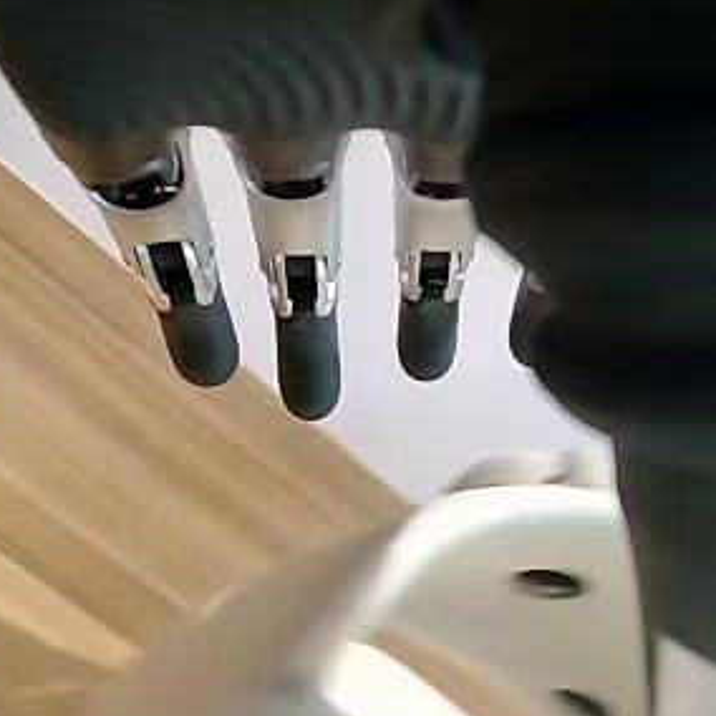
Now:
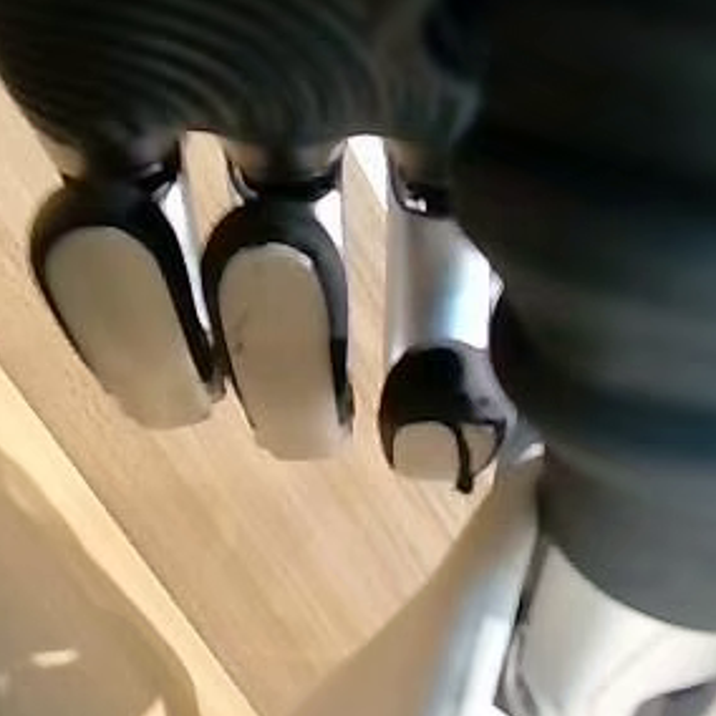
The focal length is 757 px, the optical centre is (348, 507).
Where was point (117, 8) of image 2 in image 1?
on the gripper
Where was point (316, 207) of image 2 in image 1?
on the gripper
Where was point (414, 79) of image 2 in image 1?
on the gripper
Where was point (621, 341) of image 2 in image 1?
on the gripper
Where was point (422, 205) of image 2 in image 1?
on the gripper
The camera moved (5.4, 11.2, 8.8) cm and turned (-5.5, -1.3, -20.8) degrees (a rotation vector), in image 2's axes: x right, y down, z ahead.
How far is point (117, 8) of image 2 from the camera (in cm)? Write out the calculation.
In image 1: it moves with the camera, so can't triangulate
Depth ≈ 5.8 cm
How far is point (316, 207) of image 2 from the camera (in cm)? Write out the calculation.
In image 1: it moves with the camera, so can't triangulate
Depth ≈ 8.8 cm
